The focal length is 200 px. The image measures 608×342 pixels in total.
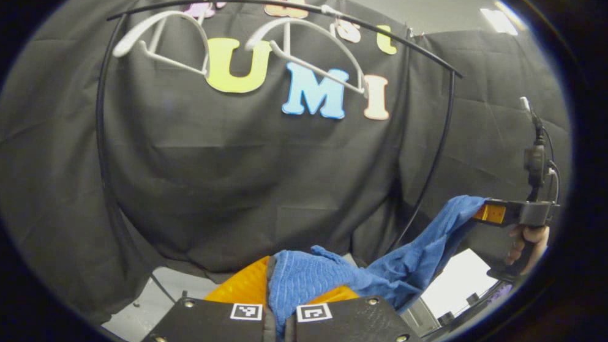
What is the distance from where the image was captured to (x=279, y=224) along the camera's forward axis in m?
0.968

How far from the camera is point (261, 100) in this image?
806mm

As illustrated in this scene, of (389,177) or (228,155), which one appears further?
(389,177)

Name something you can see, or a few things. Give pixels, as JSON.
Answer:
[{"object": "blue ribbed garment", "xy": [311, 279]}, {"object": "black rail", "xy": [281, 3]}]

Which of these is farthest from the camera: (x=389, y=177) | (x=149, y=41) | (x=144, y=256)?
(x=389, y=177)

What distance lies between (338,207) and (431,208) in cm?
56.6

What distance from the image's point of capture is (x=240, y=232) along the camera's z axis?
890mm

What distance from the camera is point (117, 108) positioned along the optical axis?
0.507 m

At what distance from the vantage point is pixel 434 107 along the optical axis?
0.867 meters

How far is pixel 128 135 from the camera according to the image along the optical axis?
565mm

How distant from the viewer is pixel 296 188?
96.1 centimetres

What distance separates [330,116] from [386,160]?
47.7cm

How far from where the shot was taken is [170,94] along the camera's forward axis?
62.0cm

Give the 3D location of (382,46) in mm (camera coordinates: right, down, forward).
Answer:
(468, -763, 812)

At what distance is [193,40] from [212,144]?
0.600 metres

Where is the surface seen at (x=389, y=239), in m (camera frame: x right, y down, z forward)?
(0.606, 0.546, 1.198)

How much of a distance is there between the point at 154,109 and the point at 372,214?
4.665ft

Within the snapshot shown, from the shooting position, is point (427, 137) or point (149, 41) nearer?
point (149, 41)
